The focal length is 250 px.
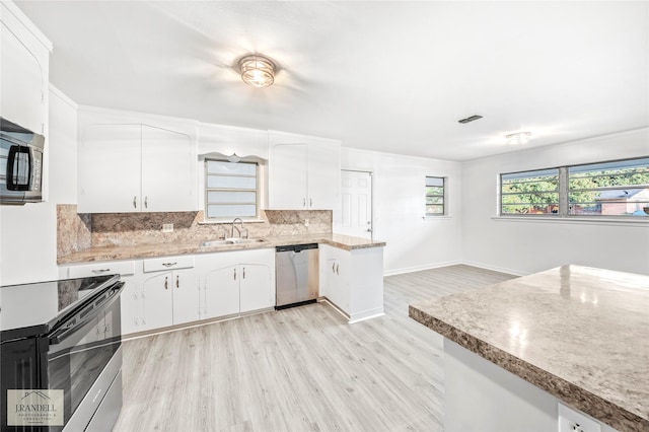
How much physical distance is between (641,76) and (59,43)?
4.44m

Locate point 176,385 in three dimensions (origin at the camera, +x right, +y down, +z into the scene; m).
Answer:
(-1.14, 1.32, 1.94)

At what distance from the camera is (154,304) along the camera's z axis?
269 cm

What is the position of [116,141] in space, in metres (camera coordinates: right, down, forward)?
(-2.30, -0.82, 2.78)

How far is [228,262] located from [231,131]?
1.77 meters

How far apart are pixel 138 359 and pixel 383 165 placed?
15.2ft

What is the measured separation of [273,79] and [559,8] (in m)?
1.85

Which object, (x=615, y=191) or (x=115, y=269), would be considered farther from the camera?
(x=615, y=191)

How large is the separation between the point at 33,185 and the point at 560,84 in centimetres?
400

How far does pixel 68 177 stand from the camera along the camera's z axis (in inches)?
100

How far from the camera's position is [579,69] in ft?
6.61

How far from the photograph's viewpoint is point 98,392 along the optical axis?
135 cm

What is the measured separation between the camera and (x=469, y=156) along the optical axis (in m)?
5.36

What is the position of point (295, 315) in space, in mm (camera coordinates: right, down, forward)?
(-367, 1268, 3186)

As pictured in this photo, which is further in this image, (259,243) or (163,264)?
(259,243)

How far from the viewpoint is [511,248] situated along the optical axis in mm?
5004

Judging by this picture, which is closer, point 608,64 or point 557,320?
point 557,320

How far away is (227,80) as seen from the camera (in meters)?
2.17

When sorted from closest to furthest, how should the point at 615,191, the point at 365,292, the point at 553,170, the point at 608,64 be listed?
the point at 608,64 < the point at 365,292 < the point at 615,191 < the point at 553,170

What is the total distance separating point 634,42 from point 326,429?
3.27 m

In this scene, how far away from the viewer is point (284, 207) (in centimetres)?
372

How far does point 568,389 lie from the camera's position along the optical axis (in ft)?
1.73

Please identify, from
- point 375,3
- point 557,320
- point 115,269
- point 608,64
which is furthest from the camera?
point 115,269
